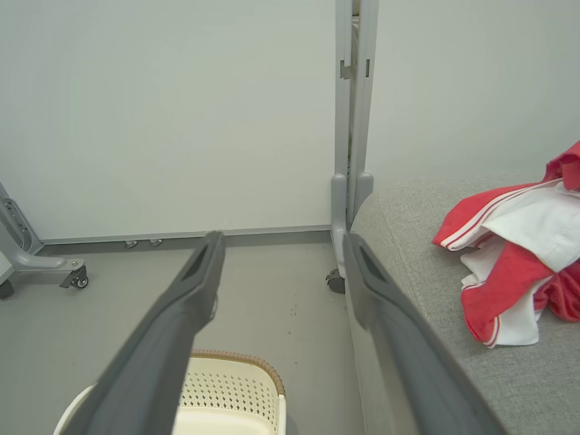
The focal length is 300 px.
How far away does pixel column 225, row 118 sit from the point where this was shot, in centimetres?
Looks like 70.4 cm.
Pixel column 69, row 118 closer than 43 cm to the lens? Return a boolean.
false
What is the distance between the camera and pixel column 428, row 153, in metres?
Somewhere near 0.752 m.
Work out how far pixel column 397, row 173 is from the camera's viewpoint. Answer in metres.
I'd estimate 0.780 m.
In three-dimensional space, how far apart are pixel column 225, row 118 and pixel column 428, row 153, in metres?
Just about 0.504 m.
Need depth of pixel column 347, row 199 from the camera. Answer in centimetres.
Close to 81.9 cm.
